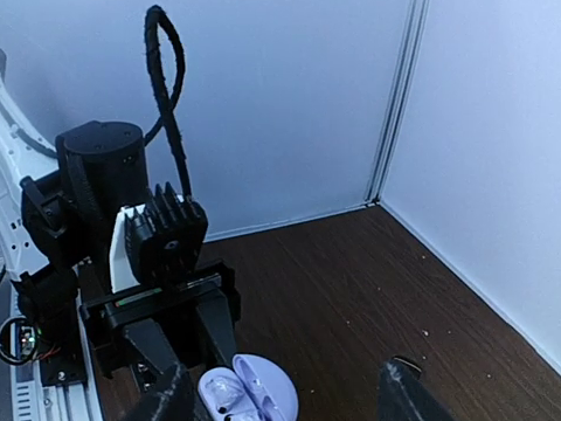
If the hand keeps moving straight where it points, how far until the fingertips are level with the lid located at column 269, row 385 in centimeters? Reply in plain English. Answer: 4.9 centimeters or so.
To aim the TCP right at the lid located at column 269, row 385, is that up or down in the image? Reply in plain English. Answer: Go down.
